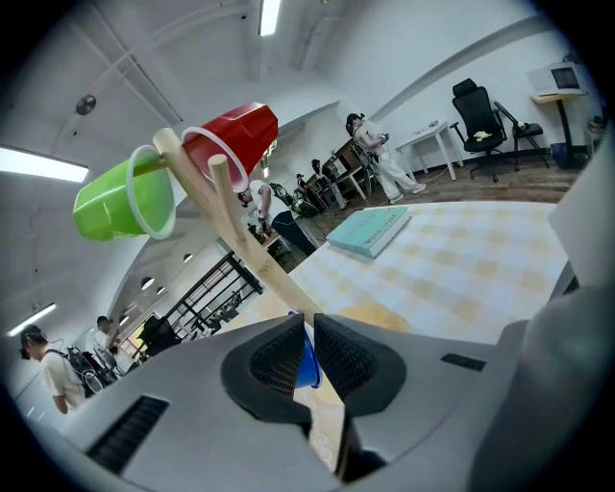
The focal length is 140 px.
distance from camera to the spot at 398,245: 0.30 metres
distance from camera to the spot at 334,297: 0.31 metres
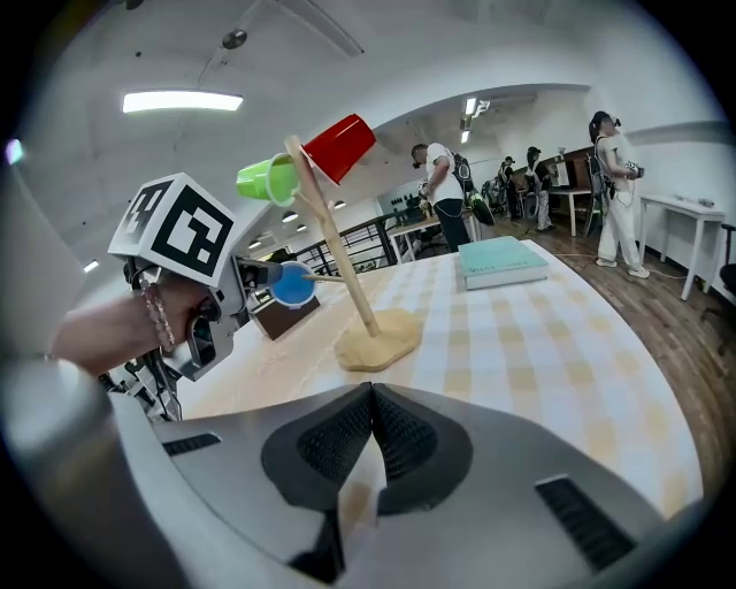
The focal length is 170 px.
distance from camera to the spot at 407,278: 0.52 metres
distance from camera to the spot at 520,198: 3.25 metres
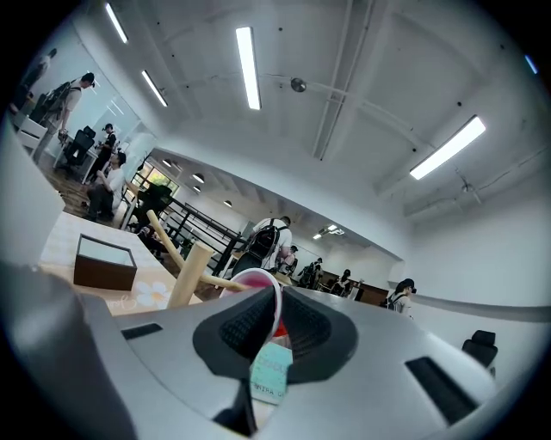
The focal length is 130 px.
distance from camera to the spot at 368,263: 3.58 metres
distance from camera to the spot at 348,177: 2.89 metres
